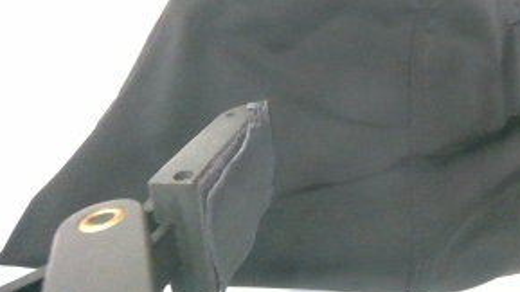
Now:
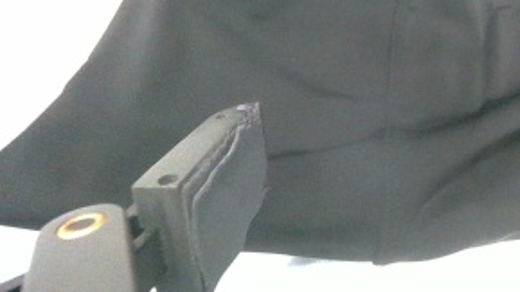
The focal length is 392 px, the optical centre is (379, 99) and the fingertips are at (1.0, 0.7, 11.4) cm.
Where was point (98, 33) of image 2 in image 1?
[125, 72]
